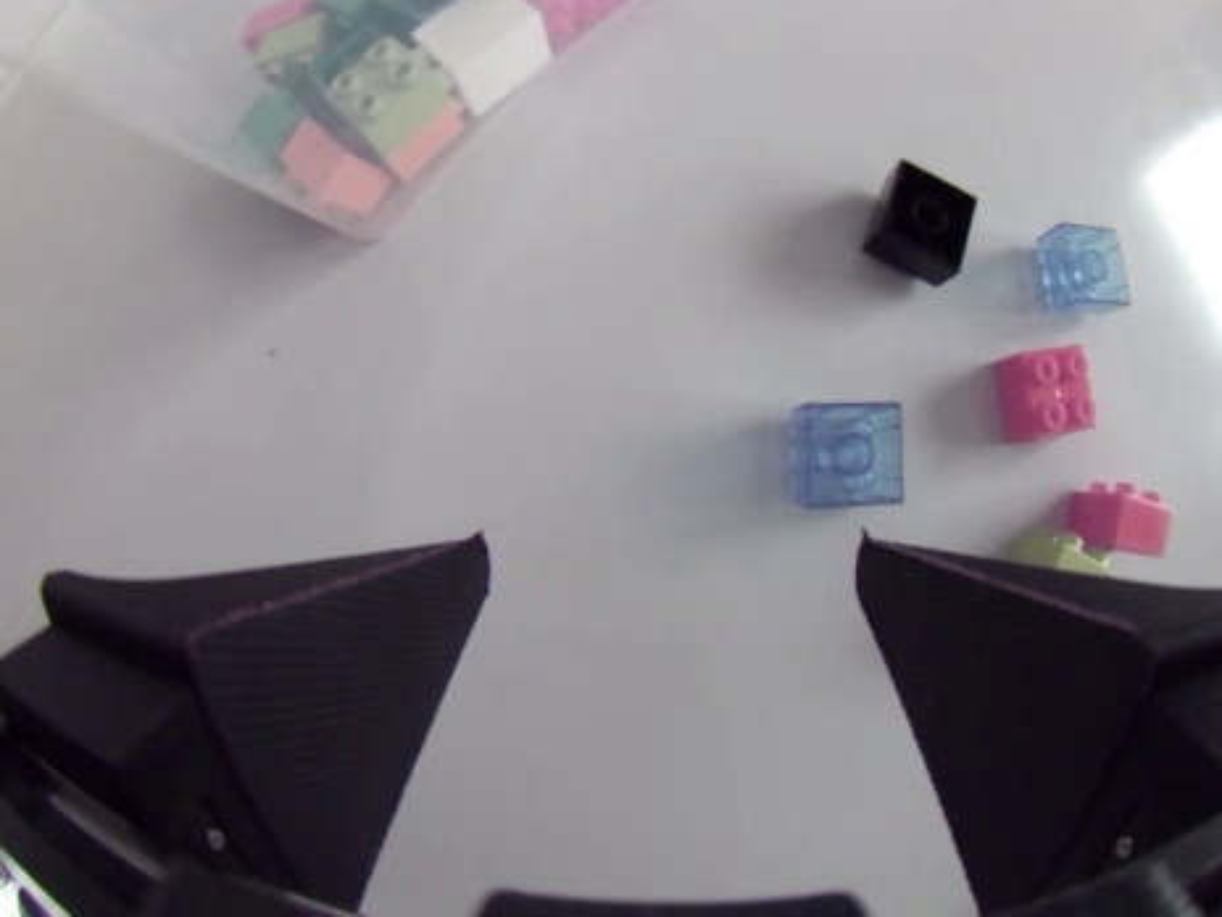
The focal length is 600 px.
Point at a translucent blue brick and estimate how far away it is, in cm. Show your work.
Location: (844, 433)
Endpoints: (846, 404), (846, 504)
Size in pixels = 504 − 404 = 100 px
Actual size ≈ 3.0 cm
Depth = focal length × actual size ÷ size in pixels = 600 × 3.0 ÷ 100 = 18.0 cm
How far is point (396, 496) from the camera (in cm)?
19.1
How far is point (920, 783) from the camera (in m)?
0.18
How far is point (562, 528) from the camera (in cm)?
19.1
